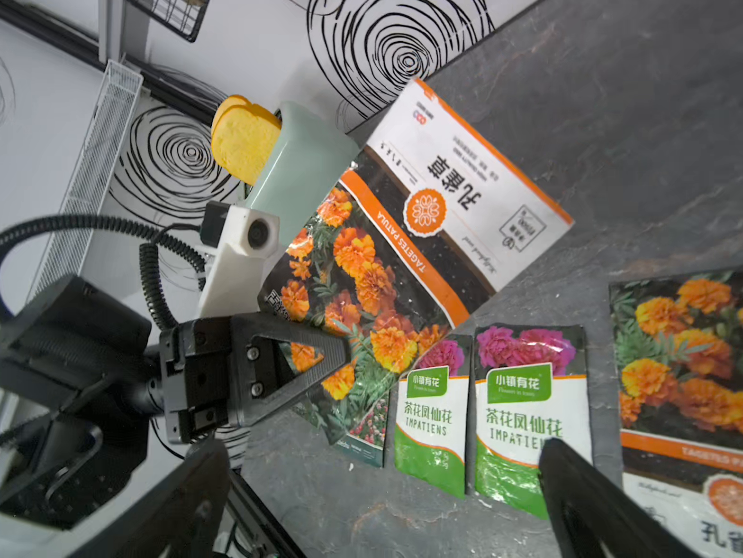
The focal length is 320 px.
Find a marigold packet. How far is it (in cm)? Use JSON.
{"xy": [431, 222], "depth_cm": 16.8}
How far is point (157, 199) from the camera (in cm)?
68.0
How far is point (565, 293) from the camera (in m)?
0.291
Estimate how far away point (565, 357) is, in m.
0.276
